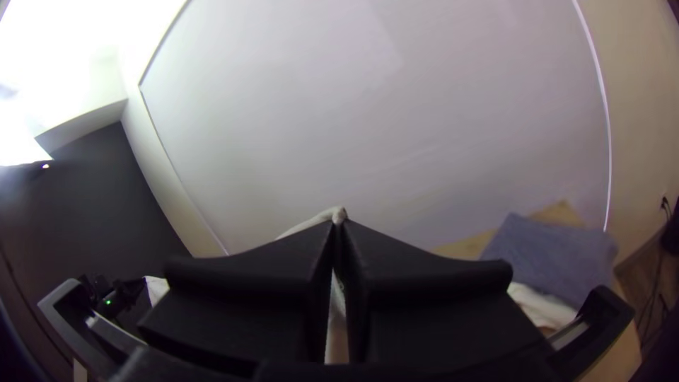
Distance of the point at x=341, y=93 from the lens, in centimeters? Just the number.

68.3

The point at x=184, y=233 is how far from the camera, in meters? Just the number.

1.414

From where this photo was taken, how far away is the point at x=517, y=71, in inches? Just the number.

19.3

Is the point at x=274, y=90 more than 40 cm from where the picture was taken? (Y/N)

Y.

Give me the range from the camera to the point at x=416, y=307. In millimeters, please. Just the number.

39

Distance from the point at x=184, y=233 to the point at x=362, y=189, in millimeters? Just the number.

1396

